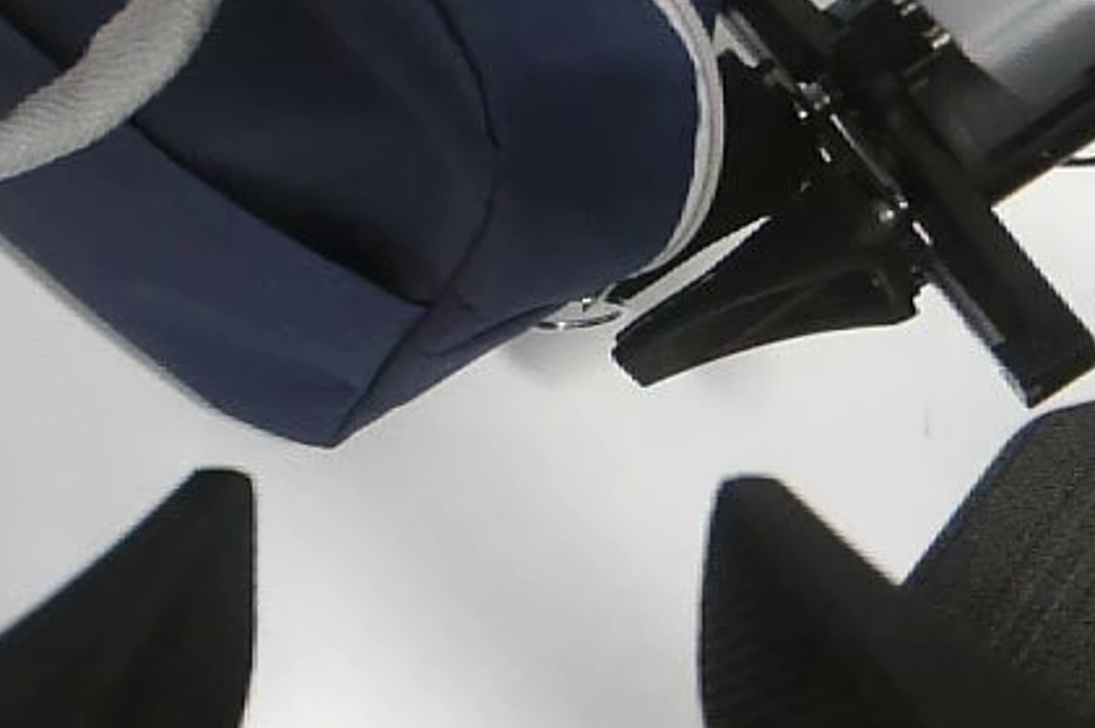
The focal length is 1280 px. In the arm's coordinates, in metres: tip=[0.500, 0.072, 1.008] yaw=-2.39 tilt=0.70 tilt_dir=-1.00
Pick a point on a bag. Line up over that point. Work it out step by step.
Bag: pixel (300, 29)
Where the gripper would land: (348, 681)
Error right in the image: about -0.022 m
Error up in the image: about 0.093 m
Image right, in the arm's axes = (cos(yaw), sin(yaw)) = (cos(-2.39), sin(-2.39)) = (-0.731, -0.683)
Image up, in the arm's axes = (-sin(yaw), cos(yaw)) = (0.683, -0.731)
Move = error right * image right + error up * image up = -0.022 * (-0.731, -0.683) + 0.093 * (0.683, -0.731) = (0.080, -0.053) m
Target = tip + move = (0.500, 0.072) + (0.080, -0.053) = (0.580, 0.019) m
Distance to move = sqrt(0.080^2 + (-0.053)^2) = 0.096 m
Lined up to begin with (within 0.02 m)? 0.096 >= 0.02, so no
